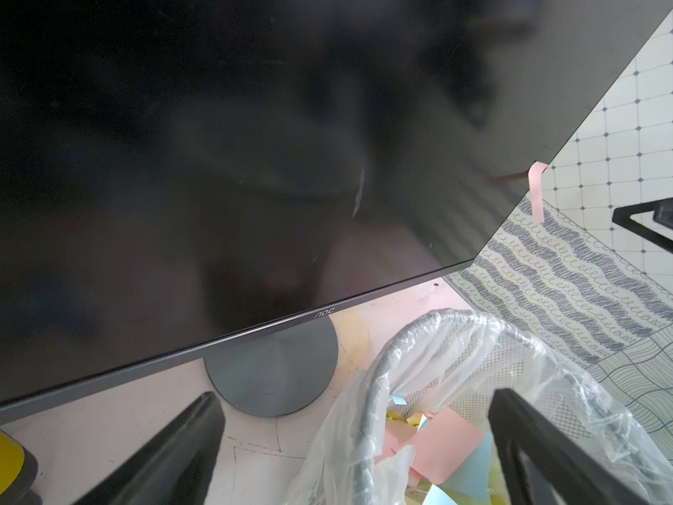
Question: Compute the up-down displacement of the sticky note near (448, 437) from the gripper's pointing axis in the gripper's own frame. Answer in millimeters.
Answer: Down: 200 millimetres

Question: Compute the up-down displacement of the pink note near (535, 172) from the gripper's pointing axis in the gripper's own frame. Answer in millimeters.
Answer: Up: 2 millimetres

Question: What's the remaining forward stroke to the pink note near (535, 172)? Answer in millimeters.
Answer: Approx. 306 millimetres

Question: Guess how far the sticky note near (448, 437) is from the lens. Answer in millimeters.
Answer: Approx. 283 millimetres

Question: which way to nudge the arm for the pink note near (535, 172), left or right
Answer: Right

